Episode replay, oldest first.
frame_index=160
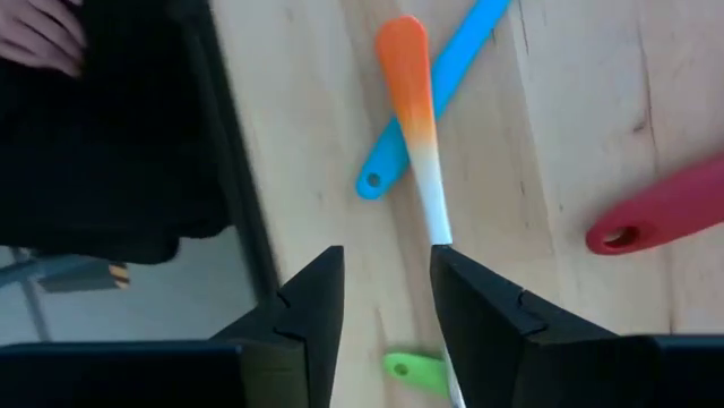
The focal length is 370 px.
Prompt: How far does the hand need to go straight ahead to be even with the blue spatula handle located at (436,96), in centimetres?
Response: Approximately 7.3 centimetres.

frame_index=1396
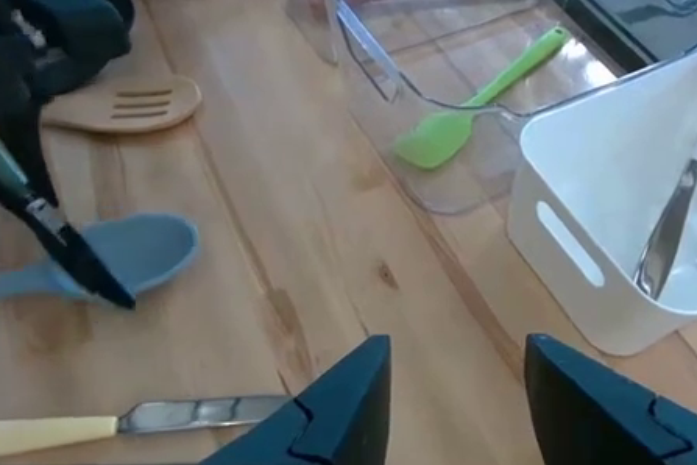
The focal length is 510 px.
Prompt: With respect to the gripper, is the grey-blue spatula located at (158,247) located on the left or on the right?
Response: Left.

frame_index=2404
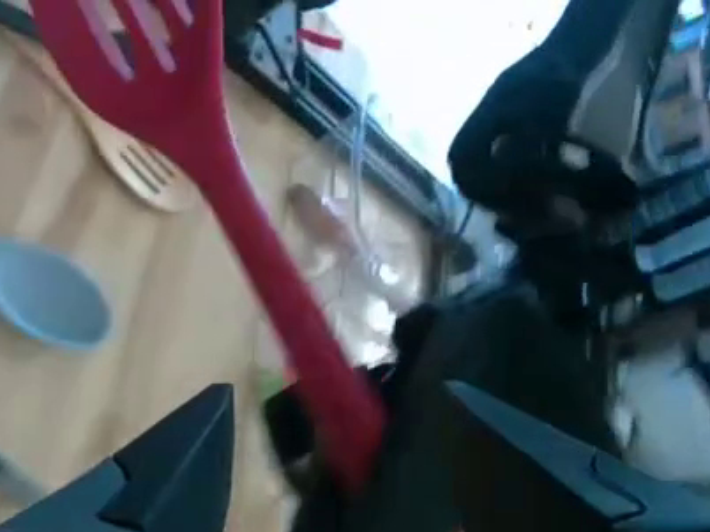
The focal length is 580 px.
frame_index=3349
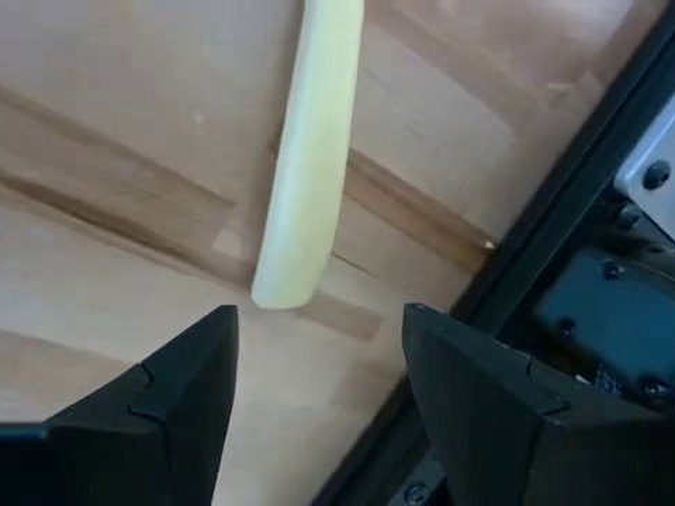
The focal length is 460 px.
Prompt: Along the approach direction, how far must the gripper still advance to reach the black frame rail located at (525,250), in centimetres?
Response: Approximately 5.2 centimetres.

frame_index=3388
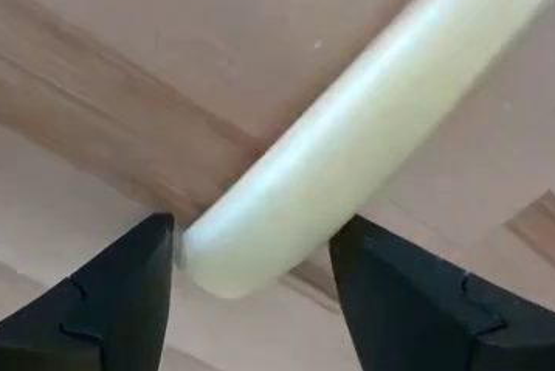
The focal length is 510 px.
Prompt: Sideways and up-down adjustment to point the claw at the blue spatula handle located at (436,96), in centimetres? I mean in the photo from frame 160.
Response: Right: 2.3 centimetres, then up: 4.1 centimetres.

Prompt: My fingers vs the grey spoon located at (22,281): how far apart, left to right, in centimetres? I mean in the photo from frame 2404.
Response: Left: 17.8 centimetres.

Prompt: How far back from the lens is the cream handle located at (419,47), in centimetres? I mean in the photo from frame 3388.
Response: Approximately 8.5 centimetres.

